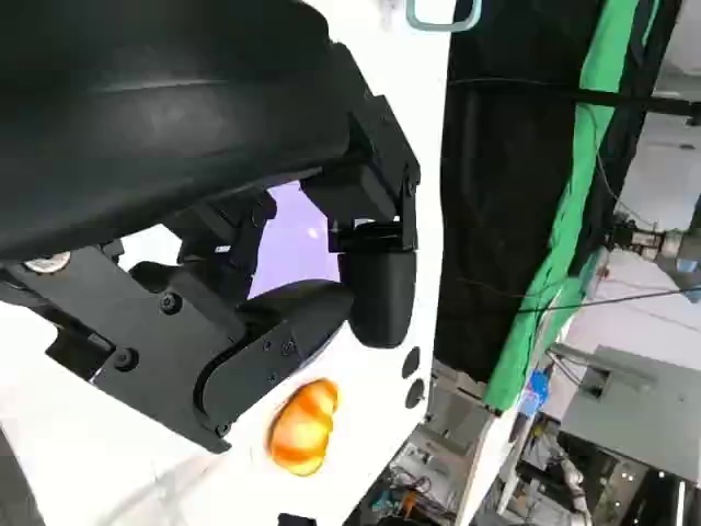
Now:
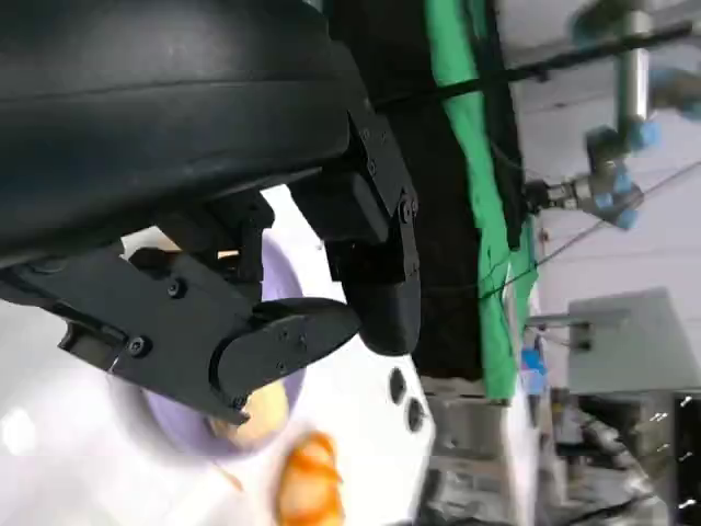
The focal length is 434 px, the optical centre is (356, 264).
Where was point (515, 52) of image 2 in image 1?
[666, 74]
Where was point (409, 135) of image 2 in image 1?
[523, 125]
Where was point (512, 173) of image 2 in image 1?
[605, 201]
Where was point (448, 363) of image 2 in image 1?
[461, 355]
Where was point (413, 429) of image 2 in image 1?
[408, 405]
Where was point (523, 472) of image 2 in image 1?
[483, 477]
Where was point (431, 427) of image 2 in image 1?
[423, 409]
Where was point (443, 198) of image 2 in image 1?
[528, 202]
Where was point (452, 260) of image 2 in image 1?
[510, 264]
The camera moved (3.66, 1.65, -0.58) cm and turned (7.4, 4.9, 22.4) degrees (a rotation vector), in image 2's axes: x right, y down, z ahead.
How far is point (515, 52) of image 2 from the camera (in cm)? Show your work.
Match in image 1: (666, 74)
Lens distortion: small
With the camera's turn undone = (666, 74) rotated by (-7.4, -4.9, -22.4) degrees = (524, 59)
Parallax in x = 524 - 515 = 9 px, too small to triangulate
Depth ≈ 150.2 cm
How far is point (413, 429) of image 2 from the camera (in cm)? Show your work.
Match in image 1: (408, 405)
Lens distortion: small
With the camera's turn undone = (408, 405) rotated by (-7.4, -4.9, -22.4) degrees = (436, 441)
Parallax in x = 436 - 413 = 23 px
Pixels from centre = 436 - 356 = 80 px
Depth = (focal length × move right - pixels from centre × move ahead) / parallax = (434 × 3.66 - 80 × (-0.58)) / 23 = (1588.44 - (-46.4)) / 23 = 1634.84 / 23 = 71.1 cm
